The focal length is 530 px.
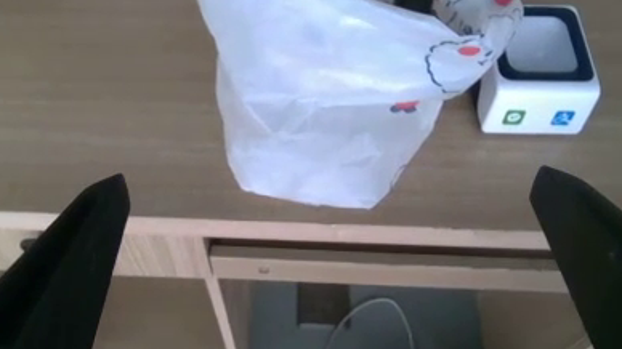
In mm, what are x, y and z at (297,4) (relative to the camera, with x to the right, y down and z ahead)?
(-9, -102, 329)

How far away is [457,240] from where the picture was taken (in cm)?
45.5

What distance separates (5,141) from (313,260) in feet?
1.02

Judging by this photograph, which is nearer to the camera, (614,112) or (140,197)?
(140,197)

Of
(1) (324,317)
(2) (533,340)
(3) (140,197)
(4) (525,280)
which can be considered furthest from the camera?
(1) (324,317)

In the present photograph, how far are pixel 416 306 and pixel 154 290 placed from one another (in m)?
0.55

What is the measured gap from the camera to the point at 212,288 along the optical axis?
0.62 m

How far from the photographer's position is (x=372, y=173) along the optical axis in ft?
1.43

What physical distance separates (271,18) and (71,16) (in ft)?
1.18

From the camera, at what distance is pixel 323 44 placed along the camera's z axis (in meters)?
0.34

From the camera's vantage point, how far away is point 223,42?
0.36 meters

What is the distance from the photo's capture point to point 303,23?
0.33 meters

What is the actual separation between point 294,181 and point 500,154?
0.672 ft

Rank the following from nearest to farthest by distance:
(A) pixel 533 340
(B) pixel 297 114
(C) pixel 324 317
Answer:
(B) pixel 297 114 < (A) pixel 533 340 < (C) pixel 324 317

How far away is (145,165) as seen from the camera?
467mm

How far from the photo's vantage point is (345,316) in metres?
1.11

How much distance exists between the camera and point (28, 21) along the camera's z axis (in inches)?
22.86

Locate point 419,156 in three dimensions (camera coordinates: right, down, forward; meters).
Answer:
(0.096, -0.015, 0.493)

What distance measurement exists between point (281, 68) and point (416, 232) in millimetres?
186

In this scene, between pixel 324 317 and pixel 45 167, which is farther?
pixel 324 317

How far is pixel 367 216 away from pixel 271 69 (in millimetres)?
157

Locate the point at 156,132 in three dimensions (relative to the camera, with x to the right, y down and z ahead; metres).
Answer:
(-0.145, -0.039, 0.493)

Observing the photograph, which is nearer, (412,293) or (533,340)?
(533,340)
